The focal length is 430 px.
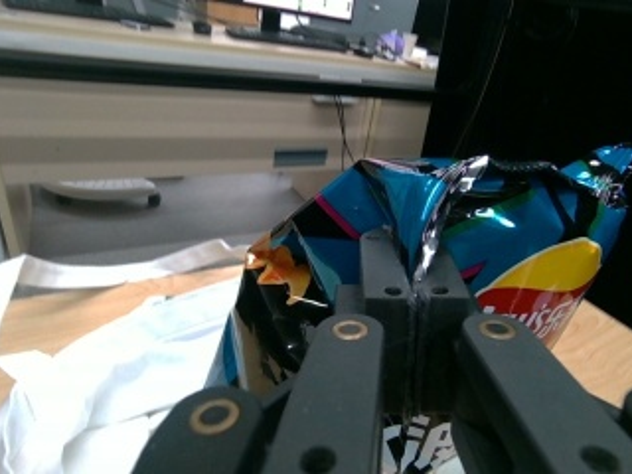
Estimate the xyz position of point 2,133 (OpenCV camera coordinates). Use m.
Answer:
(-0.788, -0.262, 1.146)

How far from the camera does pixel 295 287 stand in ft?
0.51

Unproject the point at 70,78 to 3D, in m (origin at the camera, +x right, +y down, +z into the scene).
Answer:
(-0.496, -0.323, 0.909)

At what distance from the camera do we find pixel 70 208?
1759 millimetres

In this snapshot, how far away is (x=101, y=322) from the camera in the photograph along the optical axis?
1.354 ft

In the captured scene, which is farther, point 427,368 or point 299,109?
point 299,109

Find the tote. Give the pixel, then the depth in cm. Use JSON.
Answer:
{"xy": [101, 386], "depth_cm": 29.2}

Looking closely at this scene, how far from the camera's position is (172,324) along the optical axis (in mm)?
338

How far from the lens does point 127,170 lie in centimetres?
132.2

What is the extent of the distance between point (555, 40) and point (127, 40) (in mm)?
1224

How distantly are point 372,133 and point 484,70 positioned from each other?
466 mm

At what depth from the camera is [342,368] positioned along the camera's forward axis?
0.06 metres

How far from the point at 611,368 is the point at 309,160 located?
125.3 centimetres

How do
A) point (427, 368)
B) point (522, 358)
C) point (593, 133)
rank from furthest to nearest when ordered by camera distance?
point (593, 133), point (427, 368), point (522, 358)

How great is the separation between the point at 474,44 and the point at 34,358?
1384 millimetres

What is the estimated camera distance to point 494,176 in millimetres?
111

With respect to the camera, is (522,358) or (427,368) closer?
(522,358)

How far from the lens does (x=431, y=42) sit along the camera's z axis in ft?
6.66
